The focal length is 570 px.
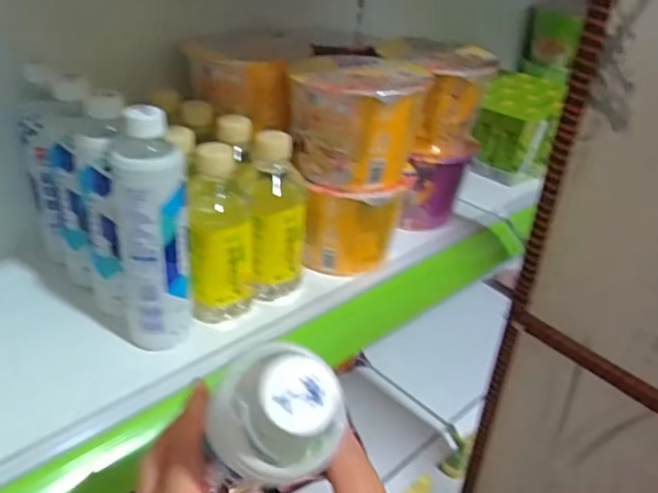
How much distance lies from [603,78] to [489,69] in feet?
0.380

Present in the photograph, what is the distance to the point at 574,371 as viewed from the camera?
2.371ft

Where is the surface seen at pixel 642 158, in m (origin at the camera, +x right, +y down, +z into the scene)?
(0.309, -0.088, 0.588)

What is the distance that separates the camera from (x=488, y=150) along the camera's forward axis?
894 millimetres

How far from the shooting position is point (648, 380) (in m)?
0.675

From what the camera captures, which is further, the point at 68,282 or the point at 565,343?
the point at 565,343

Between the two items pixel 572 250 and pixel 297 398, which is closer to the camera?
pixel 297 398

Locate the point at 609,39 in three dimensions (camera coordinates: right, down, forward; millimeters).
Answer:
(278, -207, 582)

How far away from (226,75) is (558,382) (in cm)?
55.2

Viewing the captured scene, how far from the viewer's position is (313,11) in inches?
36.11

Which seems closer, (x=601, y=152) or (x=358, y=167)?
(x=358, y=167)

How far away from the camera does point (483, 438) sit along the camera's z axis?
0.891 metres

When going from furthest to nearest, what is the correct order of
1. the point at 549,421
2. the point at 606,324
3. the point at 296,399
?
the point at 549,421 → the point at 606,324 → the point at 296,399

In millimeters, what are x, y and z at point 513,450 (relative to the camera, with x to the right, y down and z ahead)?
(261, 291, 847)

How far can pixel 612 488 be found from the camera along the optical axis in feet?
2.431

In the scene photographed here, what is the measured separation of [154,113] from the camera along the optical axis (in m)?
0.427

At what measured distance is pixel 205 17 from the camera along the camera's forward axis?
3.239ft

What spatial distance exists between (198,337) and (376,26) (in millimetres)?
597

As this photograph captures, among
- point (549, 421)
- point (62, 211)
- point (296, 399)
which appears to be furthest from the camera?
point (549, 421)

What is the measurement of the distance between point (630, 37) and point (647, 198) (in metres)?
0.159

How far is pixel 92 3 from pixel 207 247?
0.413 meters

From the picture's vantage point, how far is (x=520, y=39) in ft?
3.911

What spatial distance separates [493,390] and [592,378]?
0.533ft
